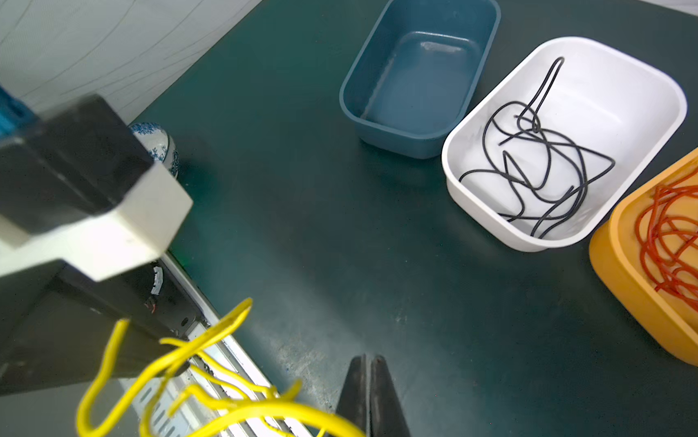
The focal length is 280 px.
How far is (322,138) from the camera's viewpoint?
43.1cm

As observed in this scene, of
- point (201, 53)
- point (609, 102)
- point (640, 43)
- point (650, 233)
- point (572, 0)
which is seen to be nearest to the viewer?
point (650, 233)

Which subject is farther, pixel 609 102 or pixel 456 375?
pixel 609 102

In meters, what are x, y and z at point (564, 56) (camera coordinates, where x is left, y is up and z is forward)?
(-0.271, 0.191, 0.324)

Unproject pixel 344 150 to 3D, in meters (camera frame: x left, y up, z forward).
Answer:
(0.005, 0.096, 0.413)

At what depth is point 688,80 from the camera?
32.6 centimetres

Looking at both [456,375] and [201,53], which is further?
[201,53]

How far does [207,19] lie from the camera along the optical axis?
576 millimetres

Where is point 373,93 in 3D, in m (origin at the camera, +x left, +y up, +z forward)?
(-0.041, 0.185, 0.430)

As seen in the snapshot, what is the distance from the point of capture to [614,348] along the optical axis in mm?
255

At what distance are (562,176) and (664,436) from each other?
250mm

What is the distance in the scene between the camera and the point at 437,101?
39.9cm

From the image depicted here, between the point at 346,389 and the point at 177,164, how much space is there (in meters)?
0.467

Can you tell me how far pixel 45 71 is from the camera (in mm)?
464

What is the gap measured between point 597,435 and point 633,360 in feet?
0.250

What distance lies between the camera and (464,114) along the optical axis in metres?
0.310

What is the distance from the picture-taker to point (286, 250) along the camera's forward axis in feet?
1.241

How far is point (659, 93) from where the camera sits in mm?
274

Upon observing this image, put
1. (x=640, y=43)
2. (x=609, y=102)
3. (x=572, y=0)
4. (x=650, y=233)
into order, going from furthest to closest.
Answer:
(x=572, y=0), (x=640, y=43), (x=609, y=102), (x=650, y=233)

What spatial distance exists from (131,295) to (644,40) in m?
0.640

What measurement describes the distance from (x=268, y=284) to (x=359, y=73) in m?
0.299

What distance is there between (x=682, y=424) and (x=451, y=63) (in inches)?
18.30

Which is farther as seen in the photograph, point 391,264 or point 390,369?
point 391,264
